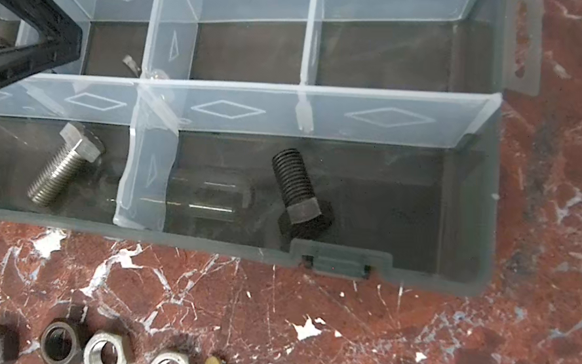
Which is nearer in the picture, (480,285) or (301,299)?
(480,285)

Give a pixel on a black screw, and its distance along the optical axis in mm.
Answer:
[300,194], 219 mm

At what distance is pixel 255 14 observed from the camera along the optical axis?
255mm

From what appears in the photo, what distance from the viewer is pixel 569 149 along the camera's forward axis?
0.772 feet

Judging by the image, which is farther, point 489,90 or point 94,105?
point 94,105

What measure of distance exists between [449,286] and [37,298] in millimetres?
216

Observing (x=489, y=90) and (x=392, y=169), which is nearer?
(x=489, y=90)

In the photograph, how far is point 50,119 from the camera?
0.852 ft

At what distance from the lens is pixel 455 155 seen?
0.230m

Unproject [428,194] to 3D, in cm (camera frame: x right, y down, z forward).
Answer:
(6.4, 0.6, 23.2)

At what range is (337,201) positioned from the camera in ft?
0.774

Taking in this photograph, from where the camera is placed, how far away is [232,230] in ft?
0.774

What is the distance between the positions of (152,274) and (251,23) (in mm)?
146

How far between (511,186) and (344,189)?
76 millimetres

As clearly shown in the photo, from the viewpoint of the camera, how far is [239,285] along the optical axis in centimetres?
23.0

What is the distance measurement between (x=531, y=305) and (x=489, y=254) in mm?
59

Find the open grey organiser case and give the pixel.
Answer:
[480,189]

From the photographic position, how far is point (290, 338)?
22.2cm

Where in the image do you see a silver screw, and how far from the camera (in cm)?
(64,173), 23.7 cm

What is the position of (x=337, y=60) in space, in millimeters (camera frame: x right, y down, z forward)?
(23, -61, 254)
